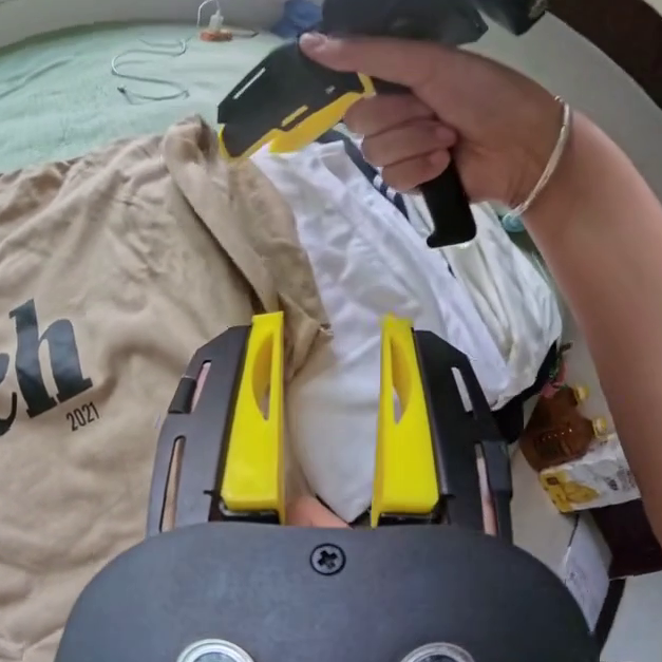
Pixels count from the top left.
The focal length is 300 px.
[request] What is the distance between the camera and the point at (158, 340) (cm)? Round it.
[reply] The point at (158, 340) sits 24 centimeters from the camera.
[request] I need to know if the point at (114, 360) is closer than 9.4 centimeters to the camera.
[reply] No
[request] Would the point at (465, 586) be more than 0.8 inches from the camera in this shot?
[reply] Yes
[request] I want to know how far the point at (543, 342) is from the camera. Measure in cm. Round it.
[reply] Measured from the camera, the point at (543, 342) is 47 centimeters away.
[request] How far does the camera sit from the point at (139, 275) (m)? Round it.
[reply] Along the camera's viewing axis, the point at (139, 275) is 0.26 meters out.
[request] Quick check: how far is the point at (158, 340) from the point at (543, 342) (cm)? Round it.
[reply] The point at (158, 340) and the point at (543, 342) sit about 59 centimeters from each other.
